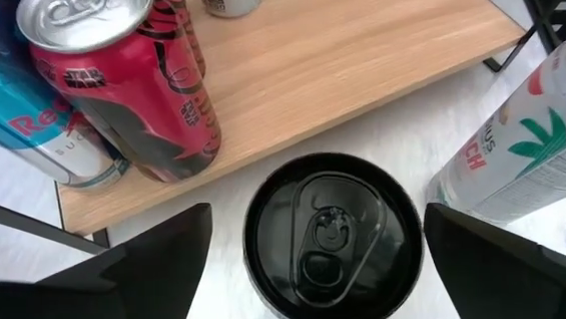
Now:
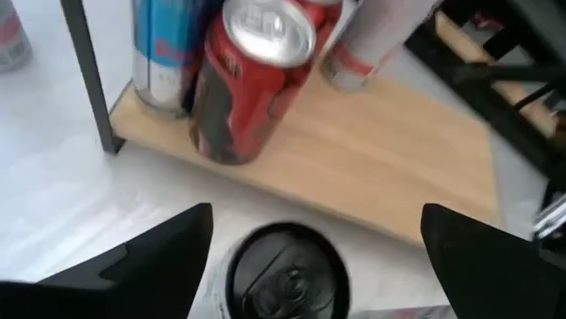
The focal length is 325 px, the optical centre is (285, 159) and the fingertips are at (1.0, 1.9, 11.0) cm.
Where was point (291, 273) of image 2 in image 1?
[321, 221]
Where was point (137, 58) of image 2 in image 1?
[26, 157]
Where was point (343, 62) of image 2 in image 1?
out of view
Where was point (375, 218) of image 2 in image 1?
[370, 94]
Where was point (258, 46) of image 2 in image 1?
[95, 31]
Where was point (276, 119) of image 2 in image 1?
[198, 90]
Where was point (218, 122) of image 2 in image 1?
[151, 142]
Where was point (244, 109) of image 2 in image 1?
[154, 108]
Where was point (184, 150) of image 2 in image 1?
[156, 193]
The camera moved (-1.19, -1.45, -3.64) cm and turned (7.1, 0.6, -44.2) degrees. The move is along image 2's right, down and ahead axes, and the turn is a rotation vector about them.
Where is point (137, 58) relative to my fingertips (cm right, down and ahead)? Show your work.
In image 1: (26, 157)
Lens distortion: small
With the camera's turn undone = (26, 157) rotated by (-7.1, -0.6, 44.2) degrees = (87, 16)
Disparity in x = 87 - 137 = -50 px
Pixels from centre = 87 - 285 = -198 px
Depth = (focal length × move right - pixels from centre × move ahead) / disparity = (325 × (-1.19) - (-198) × (-3.64)) / (-50) = (-386.75 - 720.72) / (-50) = -1107.47 / (-50) = 22.1 cm
Right of the camera = (x - centre x) × depth / focal length = (137 - 285) × 22.1 / 325 = -10.1 cm
Down from the camera = (y - centre y) × depth / focal length = (58 - 159) × 22.1 / 325 = -6.9 cm
From the fingertips = (right, down, depth) - fingertips = (-10.1, -6.9, 22.1) - (1.0, 1.9, 11.0) = (-11.1, -8.8, 11.1) cm
Between the fingers? no
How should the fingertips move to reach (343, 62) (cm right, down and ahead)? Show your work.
In image 1: out of view, so can't triangulate
Depth by eye ≈ 32.2 cm
Right of the camera = (x - centre x) × depth / focal length = (343 - 285) × 32.2 / 325 = 5.7 cm
Down from the camera = (y - centre y) × depth / focal length = (62 - 159) × 32.2 / 325 = -9.6 cm
From the fingertips = (right, down, depth) - fingertips = (5.7, -9.6, 32.2) - (1.0, 1.9, 11.0) = (4.7, -11.5, 21.2) cm
Between the fingers? no
